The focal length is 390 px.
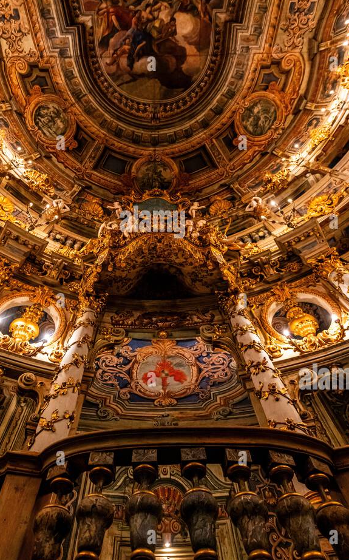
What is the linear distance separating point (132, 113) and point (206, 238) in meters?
10.5

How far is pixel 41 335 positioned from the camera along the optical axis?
1024 cm

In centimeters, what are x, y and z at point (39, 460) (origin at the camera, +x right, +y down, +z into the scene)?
(-122, 162, 357)

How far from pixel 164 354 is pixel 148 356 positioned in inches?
15.7

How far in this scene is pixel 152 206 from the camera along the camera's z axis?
1366 centimetres

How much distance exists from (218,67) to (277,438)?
1828 centimetres

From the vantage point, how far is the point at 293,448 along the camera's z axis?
3.44 m

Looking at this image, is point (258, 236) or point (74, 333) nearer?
point (74, 333)

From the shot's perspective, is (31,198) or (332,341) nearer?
(332,341)

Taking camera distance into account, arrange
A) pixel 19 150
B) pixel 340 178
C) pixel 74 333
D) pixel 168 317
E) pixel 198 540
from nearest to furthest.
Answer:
1. pixel 198 540
2. pixel 74 333
3. pixel 168 317
4. pixel 340 178
5. pixel 19 150

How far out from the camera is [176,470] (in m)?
9.42

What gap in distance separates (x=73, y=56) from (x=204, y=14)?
20.7 feet

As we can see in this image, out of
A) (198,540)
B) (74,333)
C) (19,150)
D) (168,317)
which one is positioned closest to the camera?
(198,540)

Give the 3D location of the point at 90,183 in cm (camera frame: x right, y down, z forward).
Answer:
(-387, -445, 1719)

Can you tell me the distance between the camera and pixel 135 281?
35.4ft

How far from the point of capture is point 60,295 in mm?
11064

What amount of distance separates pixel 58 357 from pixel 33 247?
3.56 meters

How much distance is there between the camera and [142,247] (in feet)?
35.2

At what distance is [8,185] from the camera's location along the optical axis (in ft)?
43.6

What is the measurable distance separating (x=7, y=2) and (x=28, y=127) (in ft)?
15.3

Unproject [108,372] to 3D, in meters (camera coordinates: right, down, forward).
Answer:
(-1.61, 2.21, 9.45)

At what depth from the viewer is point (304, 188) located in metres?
14.0

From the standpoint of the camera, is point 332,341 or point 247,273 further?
point 247,273
